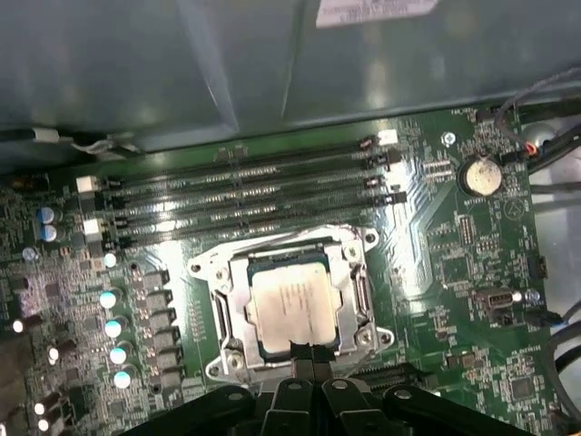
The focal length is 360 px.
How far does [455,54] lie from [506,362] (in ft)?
0.572

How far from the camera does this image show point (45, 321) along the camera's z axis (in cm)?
18.7

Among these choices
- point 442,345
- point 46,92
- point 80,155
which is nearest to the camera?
point 46,92

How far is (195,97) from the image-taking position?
0.444ft

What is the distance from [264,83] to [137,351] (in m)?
0.152

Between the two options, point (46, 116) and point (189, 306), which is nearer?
point (46, 116)

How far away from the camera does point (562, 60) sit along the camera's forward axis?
5.95 inches

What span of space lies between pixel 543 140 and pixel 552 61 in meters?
0.081

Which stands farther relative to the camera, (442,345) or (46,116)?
(442,345)

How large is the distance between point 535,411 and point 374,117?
0.634 feet

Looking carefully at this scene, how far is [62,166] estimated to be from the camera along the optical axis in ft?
0.613

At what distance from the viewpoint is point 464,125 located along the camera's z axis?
0.200 m

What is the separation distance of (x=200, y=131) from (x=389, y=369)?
16.3cm

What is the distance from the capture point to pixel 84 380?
0.620 feet

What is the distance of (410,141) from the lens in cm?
19.9

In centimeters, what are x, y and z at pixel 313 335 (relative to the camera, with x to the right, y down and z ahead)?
(1.3, 5.9, 18.9)

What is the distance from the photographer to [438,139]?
0.655 ft

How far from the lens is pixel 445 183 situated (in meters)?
0.200

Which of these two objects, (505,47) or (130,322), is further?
(130,322)

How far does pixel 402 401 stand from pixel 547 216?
0.181m

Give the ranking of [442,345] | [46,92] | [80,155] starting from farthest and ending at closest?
1. [442,345]
2. [80,155]
3. [46,92]

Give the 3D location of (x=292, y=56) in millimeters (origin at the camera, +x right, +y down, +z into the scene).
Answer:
(1, -50, 107)

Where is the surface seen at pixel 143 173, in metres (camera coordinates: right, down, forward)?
(-0.076, -0.026, 0.188)
